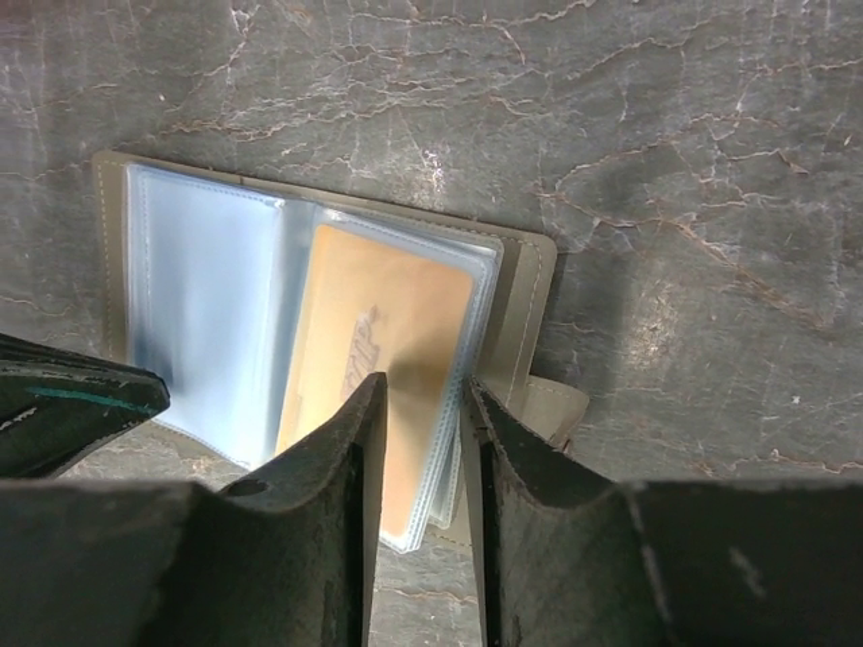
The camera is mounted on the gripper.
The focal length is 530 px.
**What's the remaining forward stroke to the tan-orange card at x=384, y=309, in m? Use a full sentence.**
Counting only the direction the gripper points, the tan-orange card at x=384, y=309 is ahead of the jaw tips by 0.023 metres.

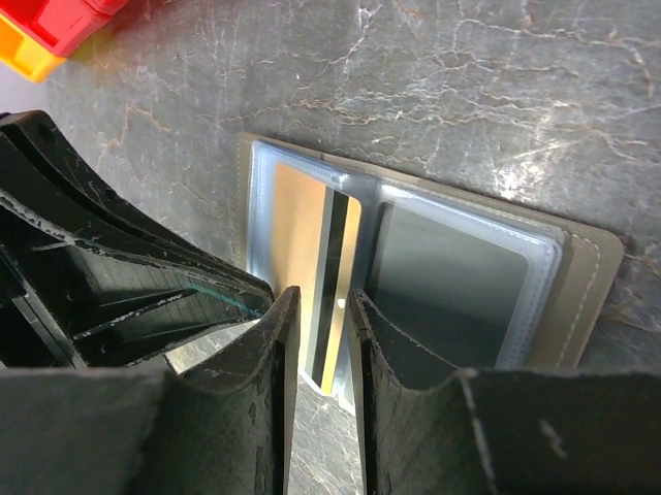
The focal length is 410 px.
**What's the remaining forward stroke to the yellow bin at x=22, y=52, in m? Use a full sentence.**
Counting only the direction the gripper points, the yellow bin at x=22, y=52 is ahead of the jaw tips by 0.297 metres.

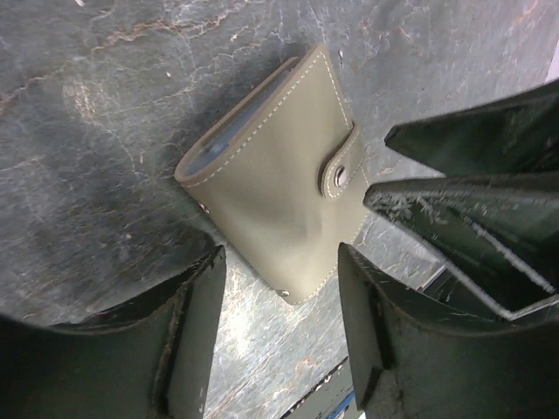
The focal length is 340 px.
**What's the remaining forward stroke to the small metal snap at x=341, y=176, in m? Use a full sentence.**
Counting only the direction the gripper points, the small metal snap at x=341, y=176 is ahead of the jaw tips by 0.033 metres.

